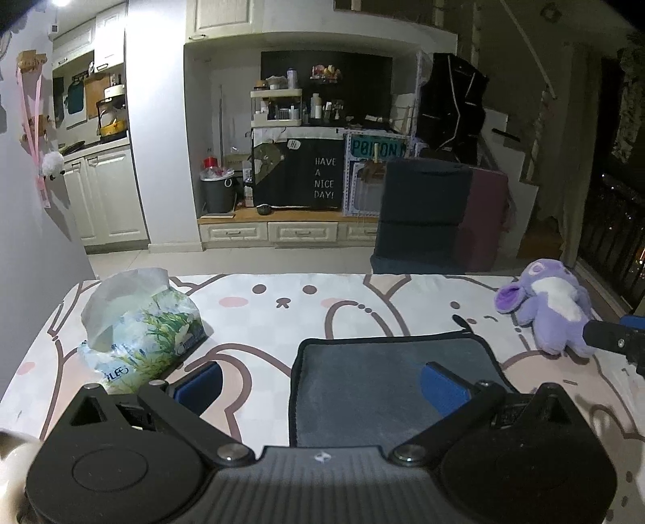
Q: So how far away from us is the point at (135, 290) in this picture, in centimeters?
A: about 33.8 centimeters
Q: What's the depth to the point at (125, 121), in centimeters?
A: about 154.1 centimeters
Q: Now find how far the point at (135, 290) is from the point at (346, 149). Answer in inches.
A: about 68.8 inches
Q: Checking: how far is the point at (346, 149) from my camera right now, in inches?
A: about 69.6 inches
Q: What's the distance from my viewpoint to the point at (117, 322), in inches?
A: about 12.2 inches
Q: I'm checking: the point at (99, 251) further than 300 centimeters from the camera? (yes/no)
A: no
